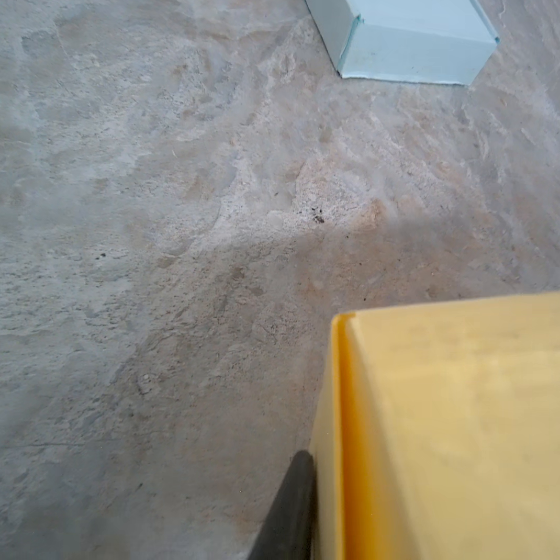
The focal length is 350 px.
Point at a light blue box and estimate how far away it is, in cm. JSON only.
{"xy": [405, 26], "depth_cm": 26.6}
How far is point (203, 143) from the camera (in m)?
0.210
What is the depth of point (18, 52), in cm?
19.1
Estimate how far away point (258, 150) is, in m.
0.222
